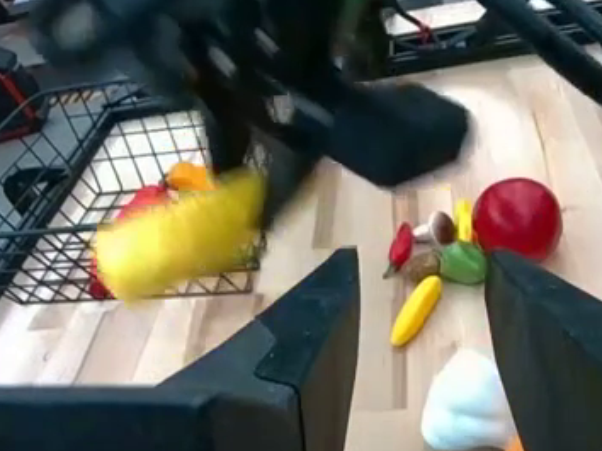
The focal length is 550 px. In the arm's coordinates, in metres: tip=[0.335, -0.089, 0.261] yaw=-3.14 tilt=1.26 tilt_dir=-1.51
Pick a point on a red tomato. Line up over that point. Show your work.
Red tomato: pixel (517, 211)
Spot straight below the gripper: below the image
Gap right in the image ≈ 0.061 m
Gap up in the image ≈ 0.233 m
Image right, in the arm's axes = (cos(yaw), sin(yaw)) = (cos(-3.14), sin(-3.14)) = (-1.000, -0.002)
Image up, in the arm's axes = (-sin(yaw), cos(yaw)) = (0.002, -1.000)
Move = gap right * image right + gap up * image up = 0.061 * (-1.000, -0.002) + 0.233 * (0.002, -1.000) = (-0.061, -0.233) m
Goal = tip + move = (0.335, -0.089) + (-0.061, -0.233) = (0.274, -0.322) m
Length of the move = sqrt((-0.061)^2 + (-0.233)^2) = 0.241 m
Already lined up (within 0.02 m)? 0.241 >= 0.02, so no
